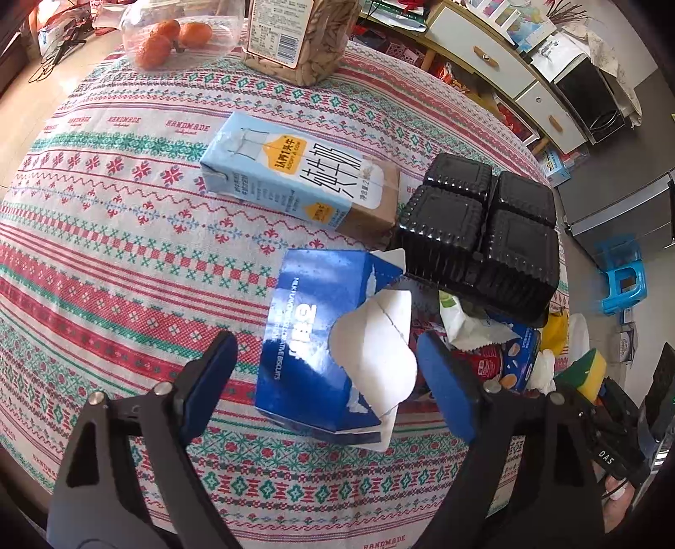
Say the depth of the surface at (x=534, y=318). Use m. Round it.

0.11 metres

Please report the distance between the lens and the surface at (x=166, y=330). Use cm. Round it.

13 centimetres

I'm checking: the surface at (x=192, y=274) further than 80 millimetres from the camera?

yes

